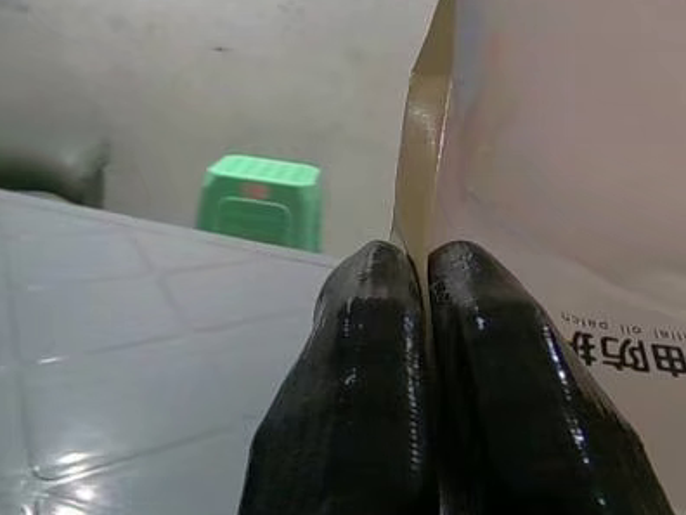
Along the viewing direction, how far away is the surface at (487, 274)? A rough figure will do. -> 0.08 m.
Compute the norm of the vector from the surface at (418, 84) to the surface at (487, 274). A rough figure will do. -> 0.04 m.
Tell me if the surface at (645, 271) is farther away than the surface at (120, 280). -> No.
